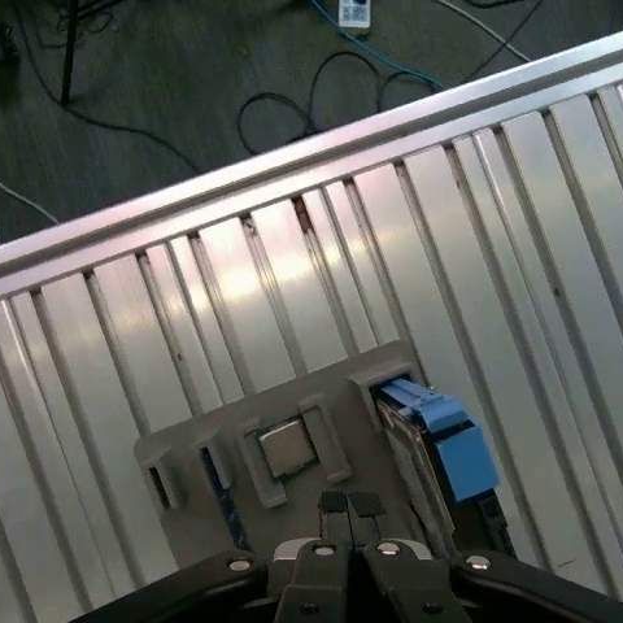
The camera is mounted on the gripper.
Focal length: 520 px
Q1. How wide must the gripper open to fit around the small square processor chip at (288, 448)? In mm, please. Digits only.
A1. 33

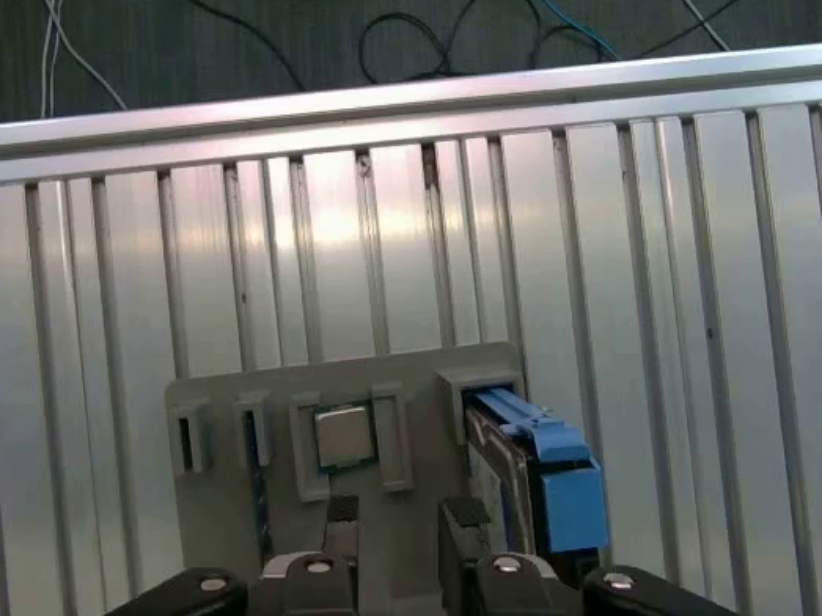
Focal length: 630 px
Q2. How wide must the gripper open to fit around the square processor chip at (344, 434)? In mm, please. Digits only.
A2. 31

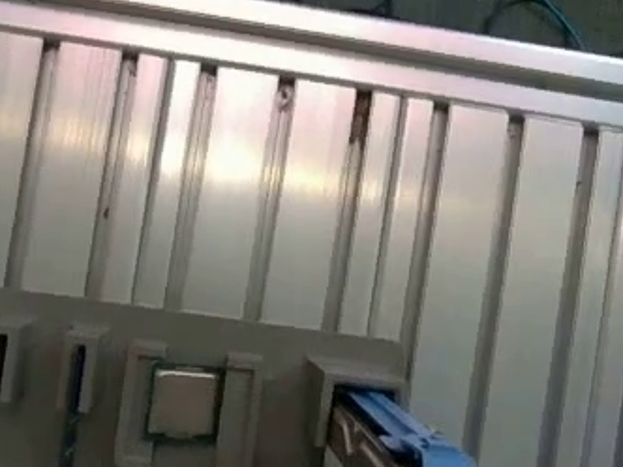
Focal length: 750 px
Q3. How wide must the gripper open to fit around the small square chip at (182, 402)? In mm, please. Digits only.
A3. 30

